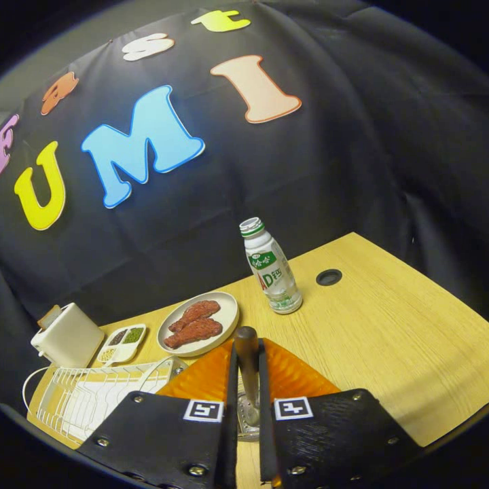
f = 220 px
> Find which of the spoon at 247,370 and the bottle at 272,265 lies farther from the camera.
The bottle
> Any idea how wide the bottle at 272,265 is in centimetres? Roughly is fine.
6 centimetres
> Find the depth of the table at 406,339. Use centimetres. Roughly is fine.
21 centimetres
